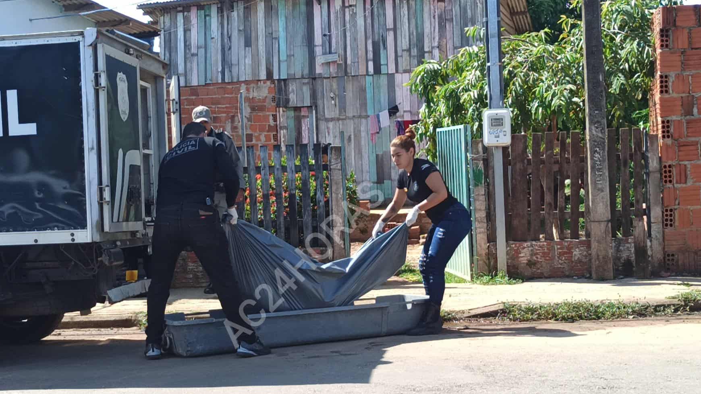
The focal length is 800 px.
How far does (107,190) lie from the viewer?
257 inches

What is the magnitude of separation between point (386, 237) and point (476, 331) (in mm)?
1191

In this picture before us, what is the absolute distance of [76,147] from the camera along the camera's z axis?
651 centimetres

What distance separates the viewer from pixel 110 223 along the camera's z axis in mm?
6590

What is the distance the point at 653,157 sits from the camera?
32.8ft

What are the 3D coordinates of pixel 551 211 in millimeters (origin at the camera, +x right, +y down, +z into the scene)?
(2504, 181, 10058)

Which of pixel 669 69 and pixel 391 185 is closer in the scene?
pixel 669 69

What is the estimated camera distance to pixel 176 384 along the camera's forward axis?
561cm

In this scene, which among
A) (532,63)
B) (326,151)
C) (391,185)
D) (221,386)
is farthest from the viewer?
(391,185)

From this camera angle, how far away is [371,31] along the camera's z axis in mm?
17159

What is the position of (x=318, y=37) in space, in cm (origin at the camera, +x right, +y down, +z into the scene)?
(-68, -342, 1726)

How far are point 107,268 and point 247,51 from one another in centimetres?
1131

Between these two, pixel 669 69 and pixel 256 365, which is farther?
pixel 669 69

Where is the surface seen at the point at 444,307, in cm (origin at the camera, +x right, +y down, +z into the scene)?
(97, 113, 827)

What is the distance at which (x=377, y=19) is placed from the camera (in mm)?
17131

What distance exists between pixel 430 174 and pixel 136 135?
8.92 feet

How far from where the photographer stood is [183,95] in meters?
17.6

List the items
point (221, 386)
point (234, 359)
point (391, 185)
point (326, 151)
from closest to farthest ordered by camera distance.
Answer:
1. point (221, 386)
2. point (234, 359)
3. point (326, 151)
4. point (391, 185)

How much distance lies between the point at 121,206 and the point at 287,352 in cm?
189

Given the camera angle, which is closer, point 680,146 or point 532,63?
point 680,146

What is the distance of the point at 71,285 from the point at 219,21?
37.9 ft

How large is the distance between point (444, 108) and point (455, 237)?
17.6ft

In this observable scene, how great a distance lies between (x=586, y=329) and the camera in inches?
290
